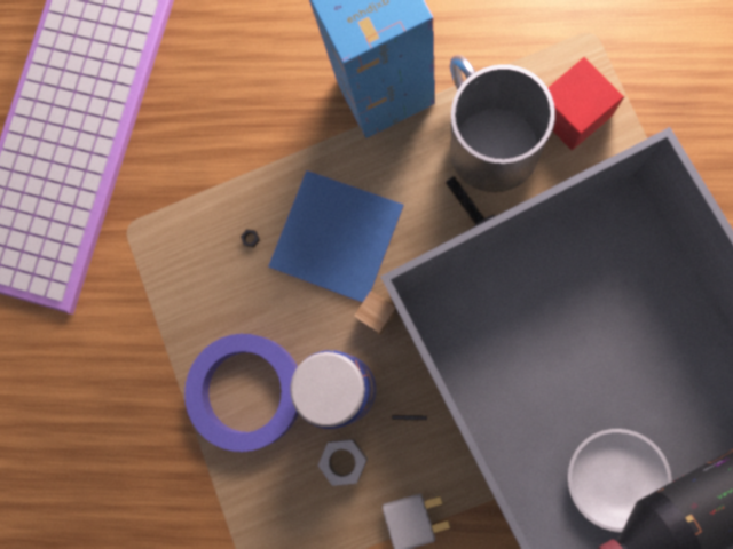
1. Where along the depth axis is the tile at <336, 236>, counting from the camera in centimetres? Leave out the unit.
78.9
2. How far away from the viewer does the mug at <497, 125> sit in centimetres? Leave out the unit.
79.0
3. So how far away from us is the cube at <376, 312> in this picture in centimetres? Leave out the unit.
75.1
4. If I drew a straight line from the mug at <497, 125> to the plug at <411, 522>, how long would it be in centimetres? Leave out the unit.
38.0
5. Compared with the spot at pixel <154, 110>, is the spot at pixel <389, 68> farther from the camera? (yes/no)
no
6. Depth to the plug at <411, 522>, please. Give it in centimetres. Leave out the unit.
73.1
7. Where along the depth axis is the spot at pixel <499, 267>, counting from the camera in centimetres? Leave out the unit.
77.2
